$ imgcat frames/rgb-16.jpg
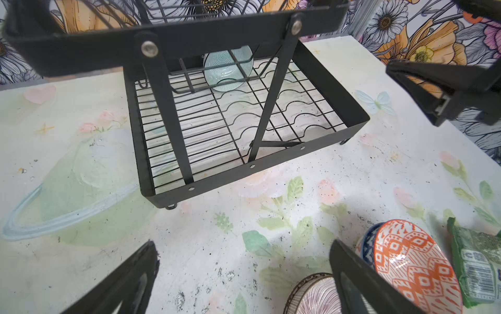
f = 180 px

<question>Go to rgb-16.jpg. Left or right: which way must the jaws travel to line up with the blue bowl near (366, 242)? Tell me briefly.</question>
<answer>Right, no doubt.</answer>
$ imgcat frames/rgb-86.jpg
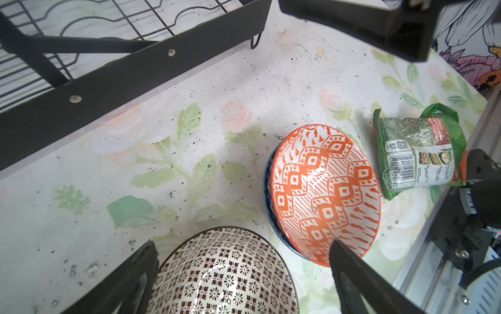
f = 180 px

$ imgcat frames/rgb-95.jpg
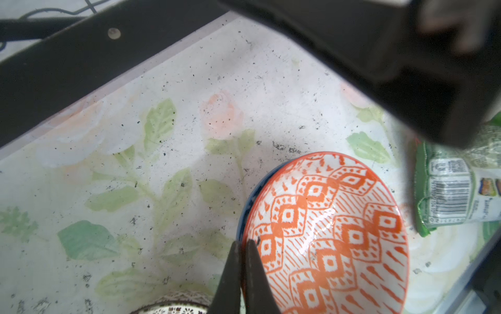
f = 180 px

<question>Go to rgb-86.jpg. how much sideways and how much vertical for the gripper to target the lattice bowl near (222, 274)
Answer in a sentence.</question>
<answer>I'd say 0.7 inches left and 2.8 inches down.</answer>
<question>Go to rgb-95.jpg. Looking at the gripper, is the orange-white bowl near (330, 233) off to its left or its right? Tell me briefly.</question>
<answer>Right, no doubt.</answer>
